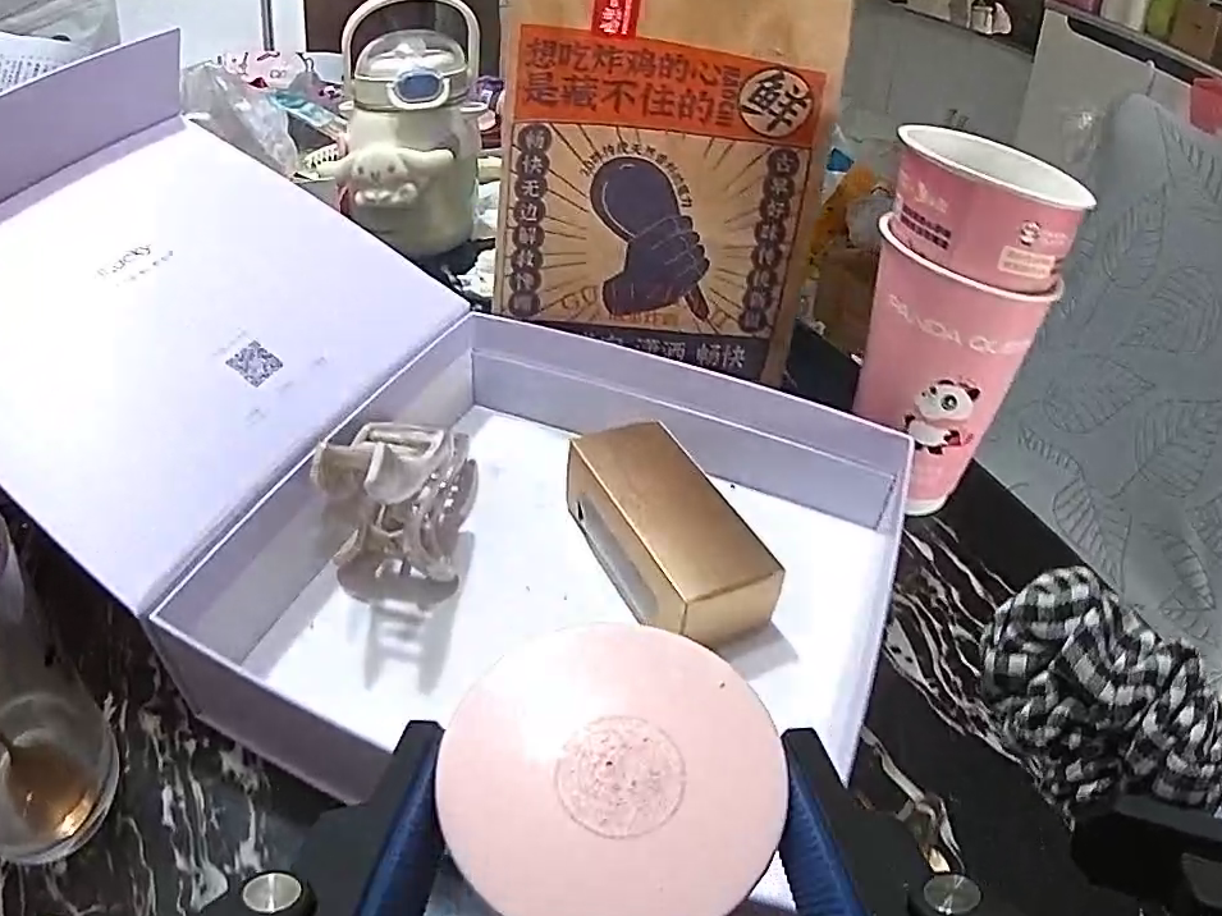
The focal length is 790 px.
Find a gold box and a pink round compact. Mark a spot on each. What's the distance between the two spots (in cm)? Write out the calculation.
Gold box: pixel (673, 546), depth ≈ 28.9 cm
Pink round compact: pixel (609, 772), depth ≈ 10.4 cm
Offset across the image ≈ 3.8 cm
Depth offset = 28.9 - 10.4 = 18.5 cm
Distance = sqrt(offset across the image^2 + depth offset^2) = sqrt(3.8^2 + 18.5^2) = 18.9 cm
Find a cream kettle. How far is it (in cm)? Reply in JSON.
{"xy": [411, 142], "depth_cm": 45.9}
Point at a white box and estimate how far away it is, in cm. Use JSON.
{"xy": [63, 264], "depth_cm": 27.2}
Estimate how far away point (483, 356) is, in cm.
38.5
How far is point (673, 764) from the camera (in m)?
0.10
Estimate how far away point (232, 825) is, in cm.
23.8
